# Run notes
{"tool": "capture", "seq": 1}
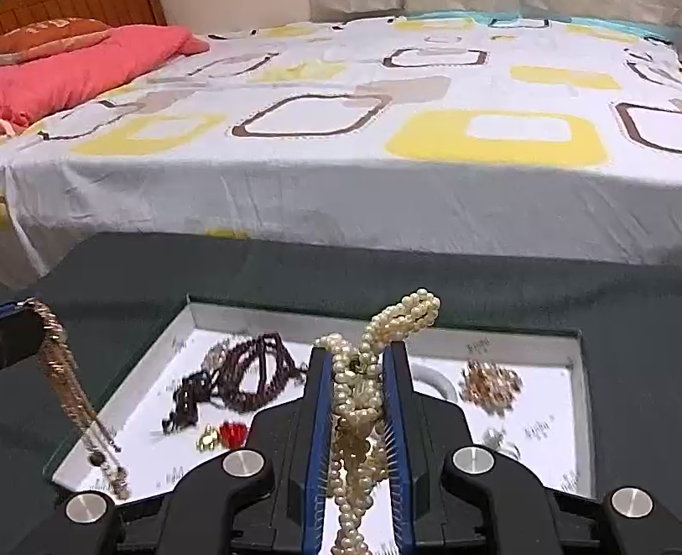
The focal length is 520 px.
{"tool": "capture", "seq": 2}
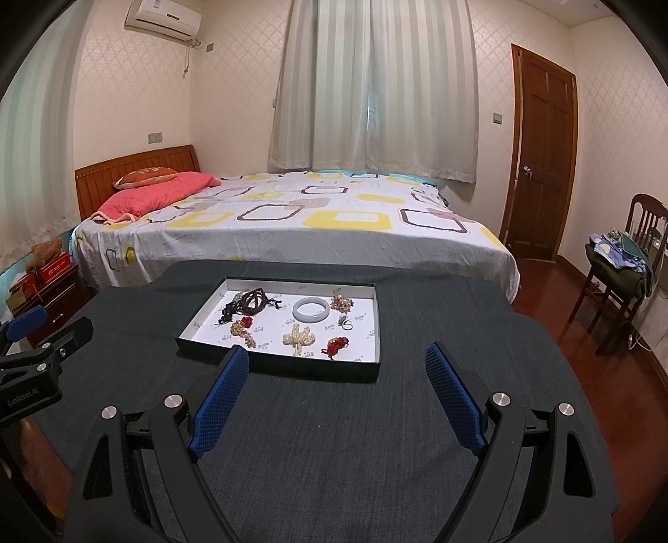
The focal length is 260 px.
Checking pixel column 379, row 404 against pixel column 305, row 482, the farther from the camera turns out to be pixel column 379, row 404.
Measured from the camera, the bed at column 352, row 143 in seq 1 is 62 centimeters away.
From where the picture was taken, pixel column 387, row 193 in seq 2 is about 124 centimeters away.
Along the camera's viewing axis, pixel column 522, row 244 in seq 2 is 193 centimeters out.
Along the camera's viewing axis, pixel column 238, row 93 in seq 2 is 167 centimeters out.
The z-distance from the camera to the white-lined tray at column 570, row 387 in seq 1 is 34 centimeters.
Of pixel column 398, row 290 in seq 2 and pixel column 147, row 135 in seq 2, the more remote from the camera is pixel column 147, row 135 in seq 2.
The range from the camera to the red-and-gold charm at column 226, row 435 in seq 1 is 33 centimeters.
